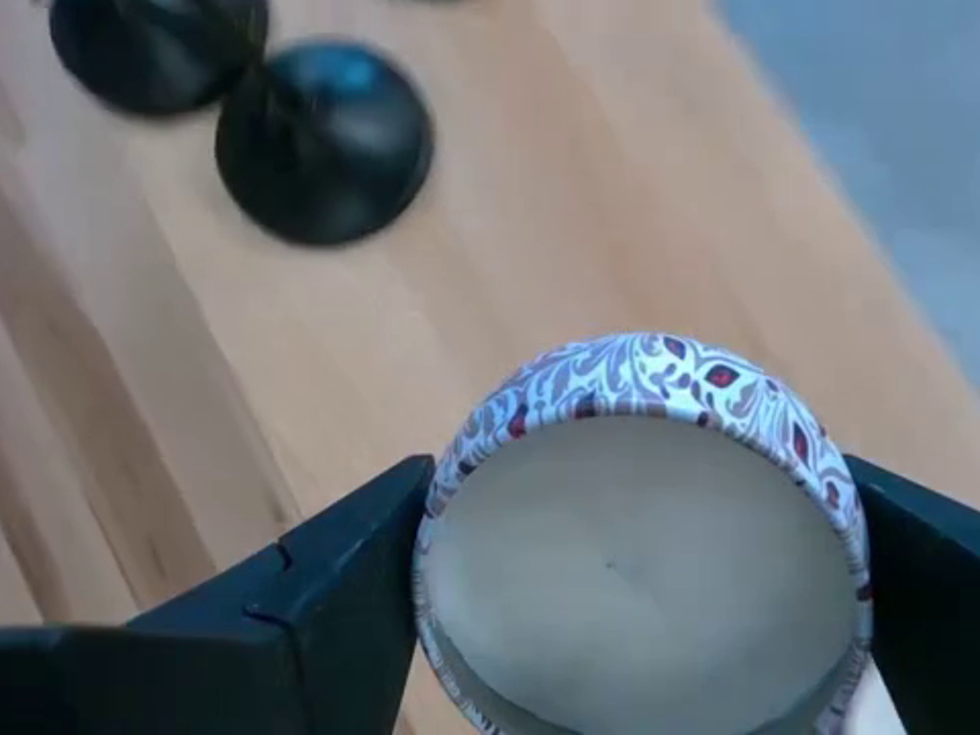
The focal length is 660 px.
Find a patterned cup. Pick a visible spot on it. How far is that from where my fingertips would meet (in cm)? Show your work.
Where the fingertips would meet: pixel (643, 480), depth: about 10.9 cm
Patterned cup: pixel (642, 591), depth: about 9.0 cm
Forward = object depth - fingertip depth = 9.0 - 10.9 = -1.9 cm
Right of the fingertips: about -0.2 cm
Down from the fingertips: about 1.2 cm
Total distance = sqrt(forward^2 + right^2 + down^2) = sqrt((-1.9)^2 + (-0.2)^2 + 1.2^2) = 2.3 cm
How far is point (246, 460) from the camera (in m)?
0.35
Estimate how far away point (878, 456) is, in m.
0.20
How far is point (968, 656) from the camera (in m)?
0.07
